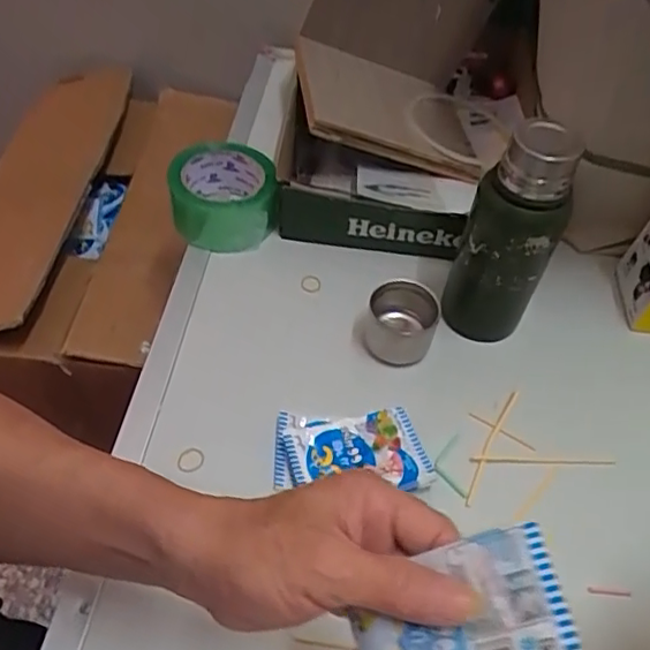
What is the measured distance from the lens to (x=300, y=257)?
0.65 m

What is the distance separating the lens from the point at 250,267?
65.2 centimetres

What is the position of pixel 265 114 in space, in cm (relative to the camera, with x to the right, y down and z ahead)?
(-8.6, -30.5, 94.8)

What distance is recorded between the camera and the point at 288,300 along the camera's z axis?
656 millimetres

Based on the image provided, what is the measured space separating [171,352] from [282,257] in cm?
17.9

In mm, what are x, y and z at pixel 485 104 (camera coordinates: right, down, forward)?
(192, -264, 780)

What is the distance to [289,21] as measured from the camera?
82.2 cm

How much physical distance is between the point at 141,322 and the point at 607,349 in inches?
19.42

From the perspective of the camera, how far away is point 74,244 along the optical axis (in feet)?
2.92

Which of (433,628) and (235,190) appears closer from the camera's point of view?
(433,628)

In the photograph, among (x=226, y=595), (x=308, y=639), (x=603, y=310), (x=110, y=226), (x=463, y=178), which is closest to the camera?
(x=226, y=595)

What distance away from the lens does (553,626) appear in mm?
256

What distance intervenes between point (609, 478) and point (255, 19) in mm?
720

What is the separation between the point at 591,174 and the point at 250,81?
1.729ft

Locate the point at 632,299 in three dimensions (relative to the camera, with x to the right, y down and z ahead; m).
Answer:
(0.304, -0.026, 0.647)

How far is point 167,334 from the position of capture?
72.9 cm

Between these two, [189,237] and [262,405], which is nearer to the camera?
[189,237]

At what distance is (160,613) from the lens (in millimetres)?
451

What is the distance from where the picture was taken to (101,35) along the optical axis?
104.9cm

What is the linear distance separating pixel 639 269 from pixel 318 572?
508 mm

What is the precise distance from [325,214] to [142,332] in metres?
0.26

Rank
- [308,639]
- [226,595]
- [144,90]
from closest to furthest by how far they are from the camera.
[226,595], [308,639], [144,90]
